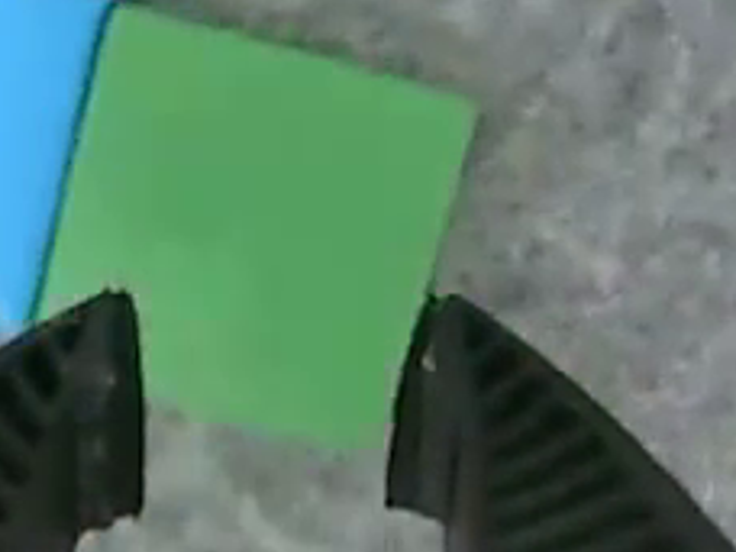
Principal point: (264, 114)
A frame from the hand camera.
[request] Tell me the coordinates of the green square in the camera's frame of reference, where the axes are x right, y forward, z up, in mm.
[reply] [0, 137, -7]
